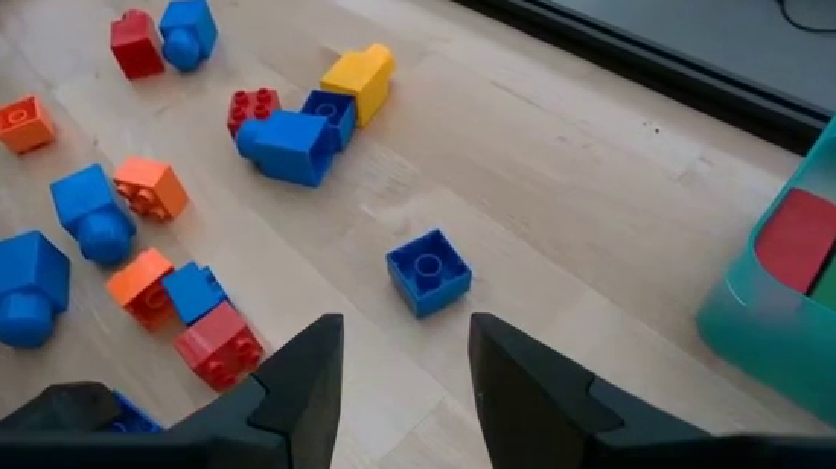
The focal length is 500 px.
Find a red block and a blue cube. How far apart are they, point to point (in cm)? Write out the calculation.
Red block: at (134, 38), depth ≈ 38.3 cm
Blue cube: at (428, 268), depth ≈ 25.4 cm
Gap in the image plane ≈ 27.3 cm
Depth gap = 38.3 - 25.4 = 12.9 cm
Distance = √(gap in the image plane² + depth gap²) = √(27.3² + 12.9²) = 30.2 cm
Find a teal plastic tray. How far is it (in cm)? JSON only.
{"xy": [771, 329], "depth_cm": 19.3}
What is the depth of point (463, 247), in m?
0.28
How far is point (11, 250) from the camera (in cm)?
27.3
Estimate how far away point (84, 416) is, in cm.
17.0
